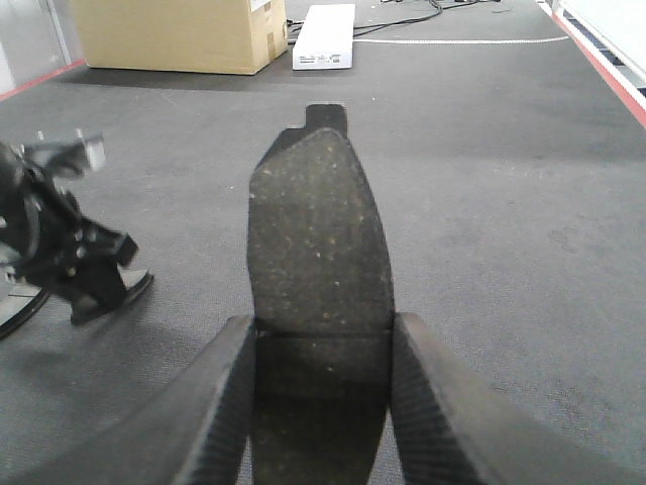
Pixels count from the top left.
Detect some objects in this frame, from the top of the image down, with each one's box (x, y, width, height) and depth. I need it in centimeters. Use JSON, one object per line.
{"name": "cardboard box", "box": [72, 0, 215, 74], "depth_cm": 114.5}
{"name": "white power strip", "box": [293, 4, 62, 66], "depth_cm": 123.1}

